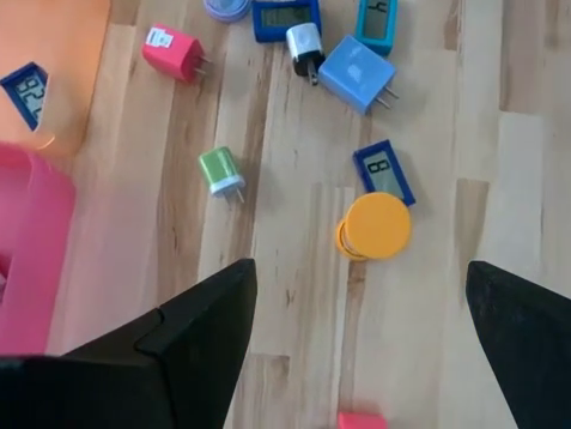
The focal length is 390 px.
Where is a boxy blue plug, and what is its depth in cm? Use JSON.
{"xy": [354, 73], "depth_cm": 34.1}
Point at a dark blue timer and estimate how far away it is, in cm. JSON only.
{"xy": [382, 174], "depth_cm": 34.6}
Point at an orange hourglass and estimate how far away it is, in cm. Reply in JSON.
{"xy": [372, 225], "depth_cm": 25.3}
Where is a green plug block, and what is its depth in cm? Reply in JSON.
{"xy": [219, 169], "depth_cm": 32.3}
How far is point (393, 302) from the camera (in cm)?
34.5
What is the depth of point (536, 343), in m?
0.077
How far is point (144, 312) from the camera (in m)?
0.335
